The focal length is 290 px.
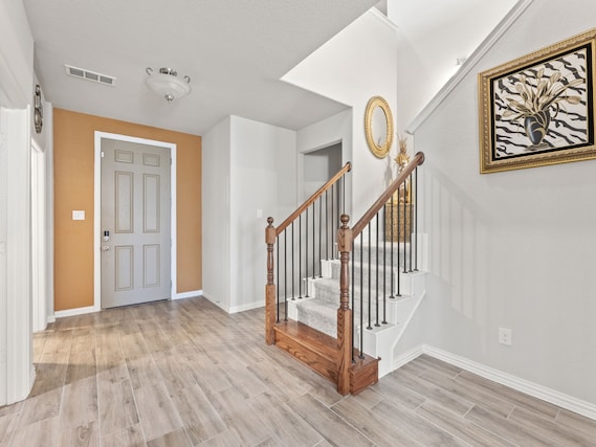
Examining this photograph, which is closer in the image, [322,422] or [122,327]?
[322,422]

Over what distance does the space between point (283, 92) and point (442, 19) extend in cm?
304

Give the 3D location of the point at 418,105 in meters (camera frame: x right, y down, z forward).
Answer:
(1.95, -1.92, 4.69)

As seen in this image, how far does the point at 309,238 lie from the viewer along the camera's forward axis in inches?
174

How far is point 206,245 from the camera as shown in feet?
14.7

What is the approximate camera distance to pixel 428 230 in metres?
2.58

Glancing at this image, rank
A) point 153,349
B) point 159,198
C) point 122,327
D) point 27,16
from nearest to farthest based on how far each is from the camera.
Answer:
point 27,16 → point 153,349 → point 122,327 → point 159,198

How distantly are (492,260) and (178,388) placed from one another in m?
2.46

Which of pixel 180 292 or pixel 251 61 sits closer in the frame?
pixel 251 61

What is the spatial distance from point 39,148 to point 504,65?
4.21m

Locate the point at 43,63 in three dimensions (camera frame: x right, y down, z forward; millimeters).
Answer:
(-2167, -1368, 2560)

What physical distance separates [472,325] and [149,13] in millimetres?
3220

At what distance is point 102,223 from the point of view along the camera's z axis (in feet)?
12.7

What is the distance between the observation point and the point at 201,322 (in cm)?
342

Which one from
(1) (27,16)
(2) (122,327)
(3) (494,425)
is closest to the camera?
(3) (494,425)

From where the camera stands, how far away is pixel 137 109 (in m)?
3.58

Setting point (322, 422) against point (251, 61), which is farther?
point (251, 61)

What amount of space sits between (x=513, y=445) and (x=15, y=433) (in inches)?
105

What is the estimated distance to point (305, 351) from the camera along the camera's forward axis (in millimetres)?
2412

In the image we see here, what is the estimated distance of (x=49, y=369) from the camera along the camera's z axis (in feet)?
7.80

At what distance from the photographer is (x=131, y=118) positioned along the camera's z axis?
3.92m

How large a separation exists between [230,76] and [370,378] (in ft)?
9.34

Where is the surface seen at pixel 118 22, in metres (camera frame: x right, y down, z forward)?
(-1.22, -1.38, 2.04)
